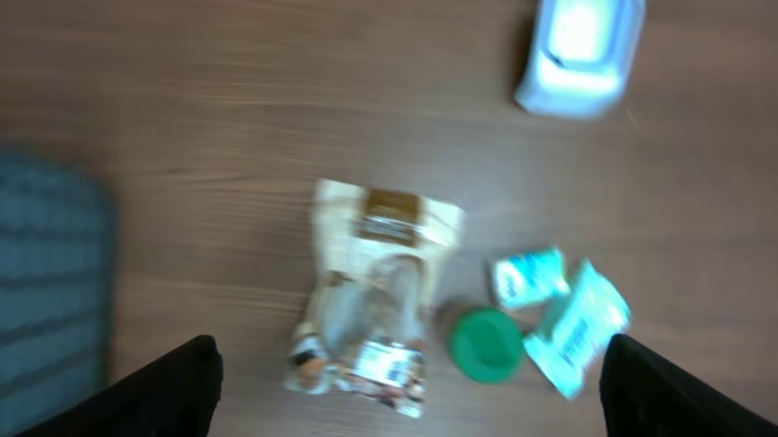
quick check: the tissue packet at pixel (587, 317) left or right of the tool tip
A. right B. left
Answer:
A
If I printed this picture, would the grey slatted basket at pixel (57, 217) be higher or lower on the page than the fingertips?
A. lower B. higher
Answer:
B
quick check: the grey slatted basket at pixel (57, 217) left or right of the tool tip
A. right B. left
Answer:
B
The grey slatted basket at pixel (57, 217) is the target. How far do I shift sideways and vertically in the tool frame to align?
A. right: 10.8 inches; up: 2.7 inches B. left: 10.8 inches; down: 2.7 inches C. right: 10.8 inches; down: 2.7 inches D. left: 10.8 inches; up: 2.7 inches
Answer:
B
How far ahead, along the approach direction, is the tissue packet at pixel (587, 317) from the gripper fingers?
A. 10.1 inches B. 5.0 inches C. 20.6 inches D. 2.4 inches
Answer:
A
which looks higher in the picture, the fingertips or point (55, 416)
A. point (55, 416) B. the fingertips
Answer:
B
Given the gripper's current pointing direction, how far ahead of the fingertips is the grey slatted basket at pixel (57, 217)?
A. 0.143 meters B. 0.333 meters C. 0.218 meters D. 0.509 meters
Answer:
C
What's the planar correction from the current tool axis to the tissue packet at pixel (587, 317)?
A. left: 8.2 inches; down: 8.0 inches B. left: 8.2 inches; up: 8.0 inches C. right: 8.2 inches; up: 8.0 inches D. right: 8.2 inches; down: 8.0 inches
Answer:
D
